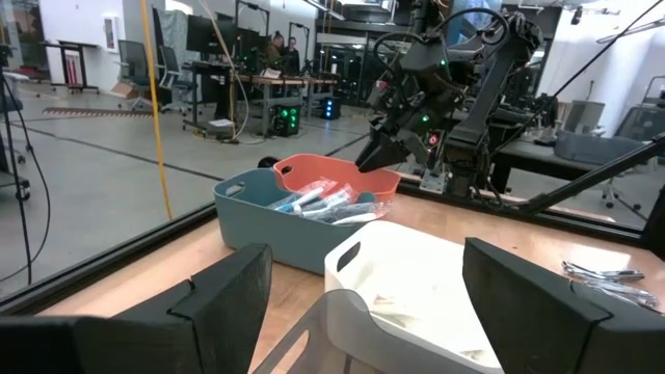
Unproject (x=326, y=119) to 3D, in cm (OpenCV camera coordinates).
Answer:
(-13.5, -112.0, 533.0)

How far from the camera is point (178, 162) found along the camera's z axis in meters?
3.224

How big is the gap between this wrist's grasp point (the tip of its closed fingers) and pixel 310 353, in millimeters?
202

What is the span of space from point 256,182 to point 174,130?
4.415m

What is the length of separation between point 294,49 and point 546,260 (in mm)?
4708

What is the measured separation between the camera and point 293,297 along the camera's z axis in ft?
1.216

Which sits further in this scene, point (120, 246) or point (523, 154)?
point (523, 154)

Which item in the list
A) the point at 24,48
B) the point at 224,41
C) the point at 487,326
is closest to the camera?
the point at 487,326

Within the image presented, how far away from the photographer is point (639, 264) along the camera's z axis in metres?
0.562

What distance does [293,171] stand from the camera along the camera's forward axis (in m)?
0.628

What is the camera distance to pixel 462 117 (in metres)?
0.694

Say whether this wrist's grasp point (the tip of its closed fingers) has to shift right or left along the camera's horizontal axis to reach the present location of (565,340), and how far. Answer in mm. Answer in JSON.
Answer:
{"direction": "right", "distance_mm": 34}

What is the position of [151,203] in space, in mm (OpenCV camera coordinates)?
(-1309, 87, 2380)

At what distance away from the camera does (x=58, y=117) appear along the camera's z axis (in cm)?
422.1

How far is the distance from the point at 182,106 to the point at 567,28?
201.47 inches

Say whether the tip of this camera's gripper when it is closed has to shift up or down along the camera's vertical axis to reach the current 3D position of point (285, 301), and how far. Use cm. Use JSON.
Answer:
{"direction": "down", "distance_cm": 10.1}

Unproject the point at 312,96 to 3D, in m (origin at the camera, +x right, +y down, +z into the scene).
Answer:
(-0.342, -1.404, 4.992)

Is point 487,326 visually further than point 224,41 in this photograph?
No

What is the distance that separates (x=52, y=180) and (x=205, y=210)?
2.812 m

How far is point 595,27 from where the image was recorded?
12.285ft

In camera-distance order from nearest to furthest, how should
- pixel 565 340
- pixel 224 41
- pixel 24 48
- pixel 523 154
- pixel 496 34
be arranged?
pixel 565 340 → pixel 496 34 → pixel 523 154 → pixel 224 41 → pixel 24 48

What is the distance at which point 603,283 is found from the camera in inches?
18.57

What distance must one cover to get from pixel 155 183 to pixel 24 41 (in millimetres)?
4363

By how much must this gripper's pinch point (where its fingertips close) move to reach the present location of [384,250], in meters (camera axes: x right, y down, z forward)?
(0.047, 0.049, 0.275)

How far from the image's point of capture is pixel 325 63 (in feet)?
16.104

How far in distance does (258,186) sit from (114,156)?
333.9 centimetres

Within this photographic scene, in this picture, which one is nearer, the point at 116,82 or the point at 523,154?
the point at 523,154
